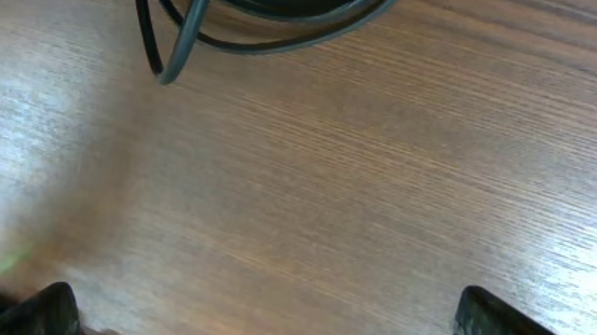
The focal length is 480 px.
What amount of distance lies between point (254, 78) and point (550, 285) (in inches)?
7.46

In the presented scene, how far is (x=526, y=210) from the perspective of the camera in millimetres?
248

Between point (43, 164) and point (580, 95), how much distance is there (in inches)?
12.73

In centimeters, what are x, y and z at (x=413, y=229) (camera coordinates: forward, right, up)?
(26.9, 6.2, -3.4)

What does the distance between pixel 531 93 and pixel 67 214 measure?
0.306m

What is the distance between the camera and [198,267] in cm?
32.6

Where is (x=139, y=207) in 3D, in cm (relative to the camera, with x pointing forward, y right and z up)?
(31.7, -10.7, -2.7)

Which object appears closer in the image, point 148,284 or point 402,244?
point 402,244

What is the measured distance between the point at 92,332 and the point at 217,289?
0.460ft

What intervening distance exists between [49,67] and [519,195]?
280 millimetres

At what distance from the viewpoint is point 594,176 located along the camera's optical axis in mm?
232

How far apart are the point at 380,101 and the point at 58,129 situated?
212 mm

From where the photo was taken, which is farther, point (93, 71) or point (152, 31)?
point (93, 71)

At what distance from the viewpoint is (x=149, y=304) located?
1.167 ft

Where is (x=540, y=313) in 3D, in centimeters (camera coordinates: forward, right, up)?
(27.1, 13.0, -7.8)

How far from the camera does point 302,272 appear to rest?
0.303m

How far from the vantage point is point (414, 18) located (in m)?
0.222

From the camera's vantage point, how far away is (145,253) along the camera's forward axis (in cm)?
33.4

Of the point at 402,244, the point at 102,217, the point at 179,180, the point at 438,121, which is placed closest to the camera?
the point at 438,121

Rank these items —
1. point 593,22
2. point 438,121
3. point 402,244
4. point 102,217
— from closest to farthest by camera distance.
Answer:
point 593,22 < point 438,121 < point 402,244 < point 102,217

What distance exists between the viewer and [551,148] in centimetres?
23.2

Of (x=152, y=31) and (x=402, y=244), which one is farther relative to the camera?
(x=402, y=244)

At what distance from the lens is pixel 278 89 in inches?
10.02
